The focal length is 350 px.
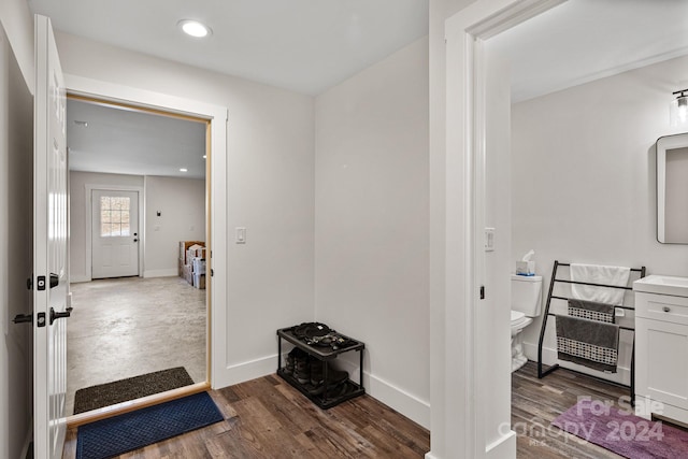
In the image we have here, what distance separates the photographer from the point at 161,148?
537 centimetres

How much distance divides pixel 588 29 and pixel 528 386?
8.23ft

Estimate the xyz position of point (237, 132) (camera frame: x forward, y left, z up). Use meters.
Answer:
(2.75, 0.83, 0.75)

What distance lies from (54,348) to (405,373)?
1.90 metres

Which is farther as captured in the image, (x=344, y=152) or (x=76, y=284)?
(x=76, y=284)

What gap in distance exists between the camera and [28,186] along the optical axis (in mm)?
1857

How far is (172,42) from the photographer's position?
2223 millimetres

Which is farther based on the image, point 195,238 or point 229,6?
point 195,238

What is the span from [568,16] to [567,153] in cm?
139

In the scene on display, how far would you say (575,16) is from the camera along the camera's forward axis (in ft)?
6.45

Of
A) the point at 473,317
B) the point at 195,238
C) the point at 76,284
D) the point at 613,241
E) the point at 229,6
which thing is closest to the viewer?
the point at 473,317

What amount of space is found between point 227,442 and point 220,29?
2414 mm

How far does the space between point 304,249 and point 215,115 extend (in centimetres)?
131

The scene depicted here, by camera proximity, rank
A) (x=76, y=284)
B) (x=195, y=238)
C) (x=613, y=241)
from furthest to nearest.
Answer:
1. (x=195, y=238)
2. (x=76, y=284)
3. (x=613, y=241)

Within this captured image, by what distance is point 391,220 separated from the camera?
8.01 feet

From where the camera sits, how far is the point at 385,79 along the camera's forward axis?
2.46 meters

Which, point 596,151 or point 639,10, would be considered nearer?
point 639,10

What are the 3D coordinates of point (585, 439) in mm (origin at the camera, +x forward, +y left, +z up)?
(2059, -1408, -1223)

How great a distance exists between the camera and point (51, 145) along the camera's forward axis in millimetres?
1378

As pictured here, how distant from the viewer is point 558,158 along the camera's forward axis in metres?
3.11

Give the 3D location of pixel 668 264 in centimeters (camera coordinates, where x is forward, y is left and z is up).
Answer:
(255, -234, -26)

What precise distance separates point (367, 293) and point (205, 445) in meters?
1.38

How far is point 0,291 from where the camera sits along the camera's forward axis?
1280mm
